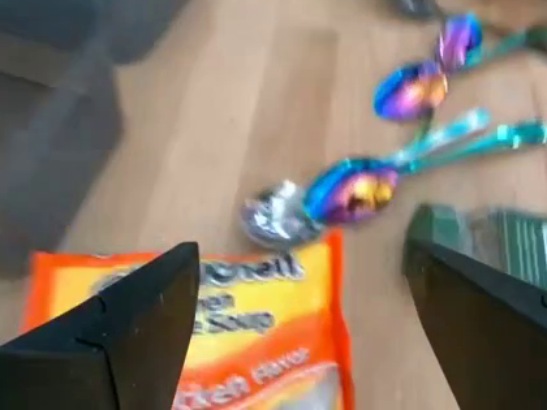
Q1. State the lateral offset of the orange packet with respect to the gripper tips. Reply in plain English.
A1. Seen from the wrist camera, the orange packet is offset from the fingertips by 8 mm left.

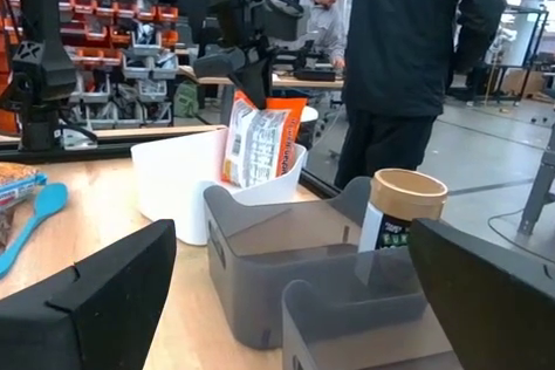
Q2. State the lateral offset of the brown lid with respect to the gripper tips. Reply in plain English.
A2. Seen from the wrist camera, the brown lid is offset from the fingertips by 107 mm right.

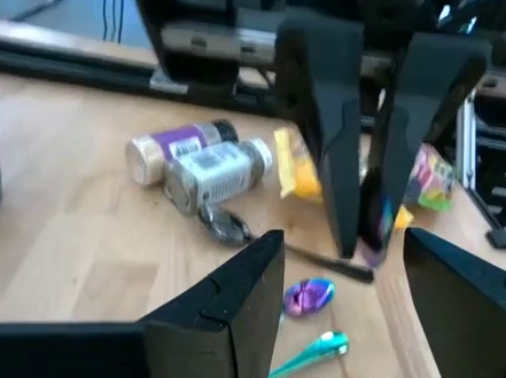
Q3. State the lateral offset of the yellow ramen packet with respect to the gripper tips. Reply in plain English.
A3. Seen from the wrist camera, the yellow ramen packet is offset from the fingertips by 20 mm left.

